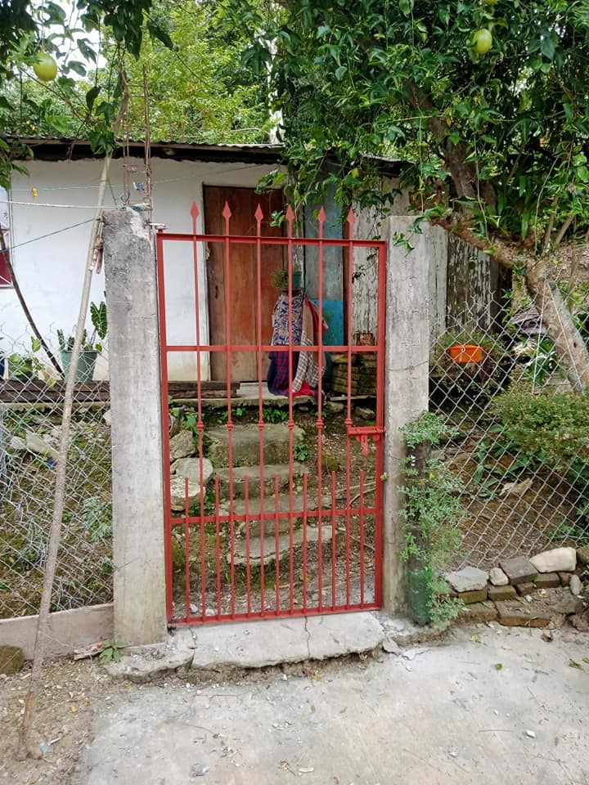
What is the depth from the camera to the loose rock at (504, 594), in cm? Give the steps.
Edges: (487, 593), (516, 593)
True size across the view ~ 17.3 cm
Size in the image = 516 - 487 = 29 px
Focal length ~ 500 px
Distance = focal length * true size / size in the image = 500 * 17.3 / 29 = 298.3 cm
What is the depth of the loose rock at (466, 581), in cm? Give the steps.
Edges: (446, 580), (488, 575)
True size across the view ~ 25.0 cm
Size in the image = sqrt((488 - 446)**2 + (580 - 575)**2) = 42 px
Distance = focal length * true size / size in the image = 500 * 25.0 / 42 = 297.6 cm
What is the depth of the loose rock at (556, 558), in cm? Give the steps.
Edges: (530, 561), (576, 559)
True size across the view ~ 28.8 cm
Size in the image = sqrt((576 - 530)**2 + (561 - 559)**2) = 46 px
Distance = focal length * true size / size in the image = 500 * 28.8 / 46 = 313.0 cm
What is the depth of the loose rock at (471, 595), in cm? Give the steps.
Edges: (456, 594), (487, 588)
True size across the view ~ 18.2 cm
Size in the image = sqrt((487 - 456)**2 + (594 - 588)**2) = 32 px
Distance = focal length * true size / size in the image = 500 * 18.2 / 32 = 284.4 cm
